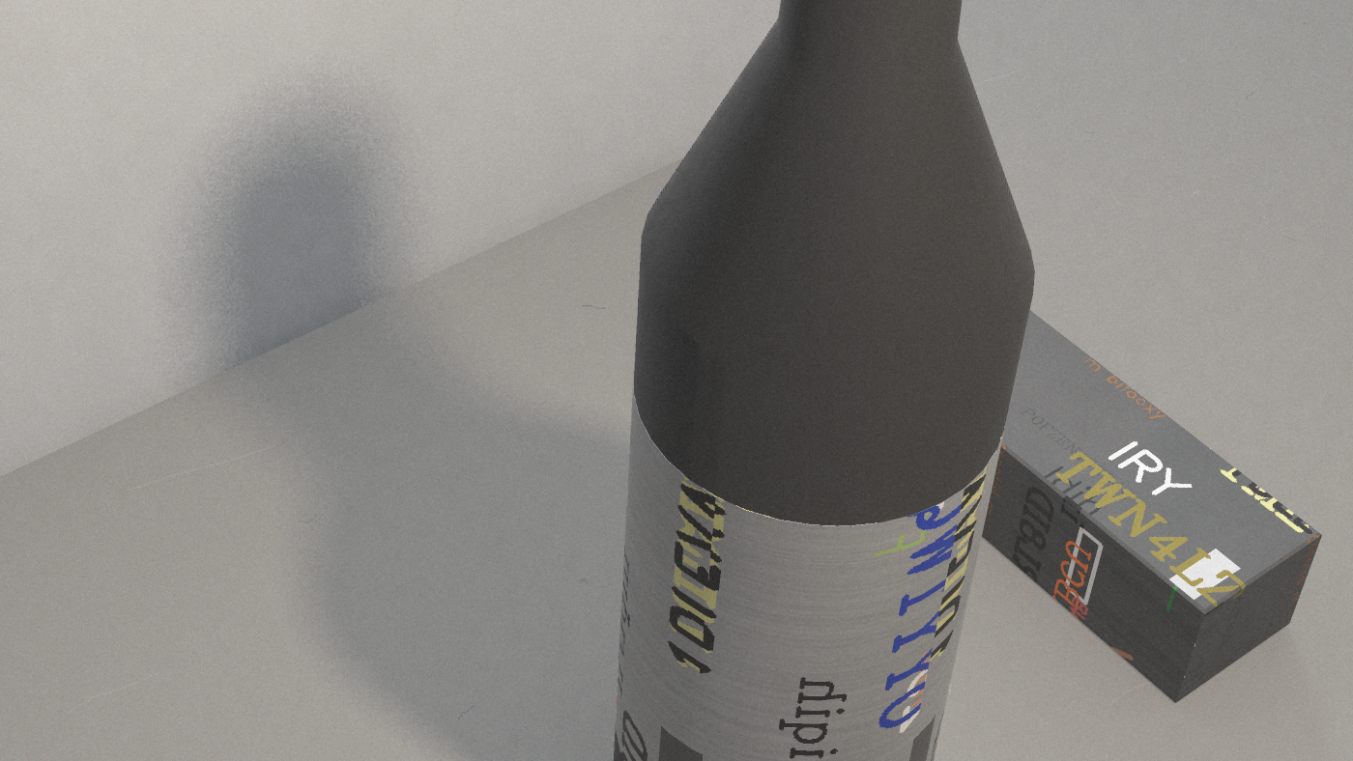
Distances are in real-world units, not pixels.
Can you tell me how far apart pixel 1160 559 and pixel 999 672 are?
0.175 feet

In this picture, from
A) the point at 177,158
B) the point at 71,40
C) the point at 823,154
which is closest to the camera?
the point at 823,154

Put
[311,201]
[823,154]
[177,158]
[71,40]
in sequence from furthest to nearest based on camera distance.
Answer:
[311,201], [177,158], [71,40], [823,154]

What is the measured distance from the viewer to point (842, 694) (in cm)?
47.0

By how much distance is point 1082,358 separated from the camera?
63.8 cm

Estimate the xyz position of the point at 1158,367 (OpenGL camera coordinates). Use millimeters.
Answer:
(147, 4, -693)

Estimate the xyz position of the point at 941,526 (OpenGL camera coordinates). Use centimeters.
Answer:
(5.2, -2.9, -44.6)

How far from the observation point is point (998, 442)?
0.451 metres

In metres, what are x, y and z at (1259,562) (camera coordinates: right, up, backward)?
(0.151, -0.047, -0.585)

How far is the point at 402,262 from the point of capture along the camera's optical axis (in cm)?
69.4

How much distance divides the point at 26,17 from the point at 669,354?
0.218 meters

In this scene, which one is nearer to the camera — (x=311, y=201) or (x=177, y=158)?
(x=177, y=158)

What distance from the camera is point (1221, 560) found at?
585 millimetres

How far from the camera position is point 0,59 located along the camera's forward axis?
1.817 ft

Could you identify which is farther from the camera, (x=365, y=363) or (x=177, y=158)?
(x=365, y=363)

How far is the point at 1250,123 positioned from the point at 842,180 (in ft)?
1.409

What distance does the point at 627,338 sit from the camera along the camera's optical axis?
2.263ft

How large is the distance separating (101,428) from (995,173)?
1.079 ft

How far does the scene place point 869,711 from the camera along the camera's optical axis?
1.567 feet

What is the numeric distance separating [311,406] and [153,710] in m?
0.116

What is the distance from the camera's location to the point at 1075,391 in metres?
0.628

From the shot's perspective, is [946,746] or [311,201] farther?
[311,201]

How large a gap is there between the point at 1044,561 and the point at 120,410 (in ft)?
0.871
